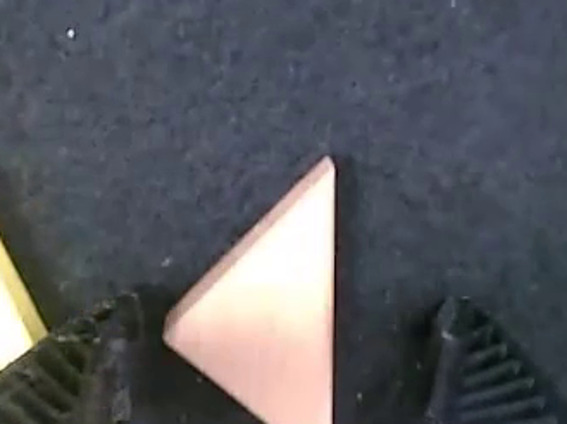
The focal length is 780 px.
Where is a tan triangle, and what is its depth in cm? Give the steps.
Position in the image: (250, 326)
Opposite edges: (171, 313), (333, 315)
Apparent span = √((333 − 171)² + (315 − 313)²) = 162 px
Real span ≈ 2.6 cm
Depth = focal length × real span / apparent span = 780 × 2.6 / 162 = 12.5 cm
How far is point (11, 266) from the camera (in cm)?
12.4
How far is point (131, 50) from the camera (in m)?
0.113
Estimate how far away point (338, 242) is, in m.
0.123
